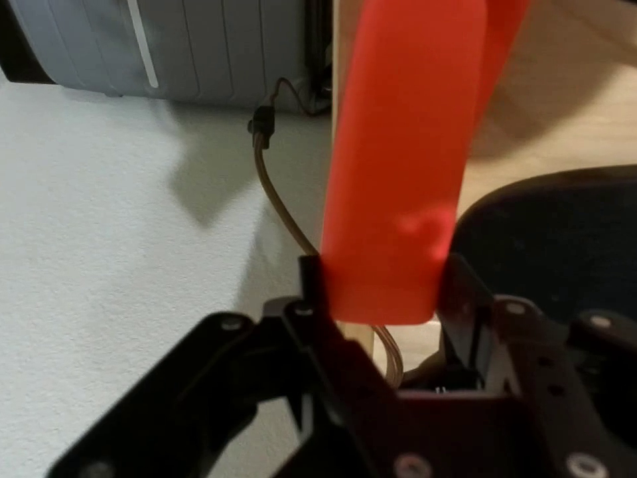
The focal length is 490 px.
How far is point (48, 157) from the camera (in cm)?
83.2
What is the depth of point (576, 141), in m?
0.198
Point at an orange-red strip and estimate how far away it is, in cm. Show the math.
Position in the image: (401, 166)
Opposite edges: (336, 131), (464, 169)
Apparent size = √((464 − 336)² + (169 − 131)²) = 134 px
Physical size ≈ 4.0 cm
Distance = focal length × physical size / apparent size = 490 × 4.0 / 134 = 14.6 cm
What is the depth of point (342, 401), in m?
0.086
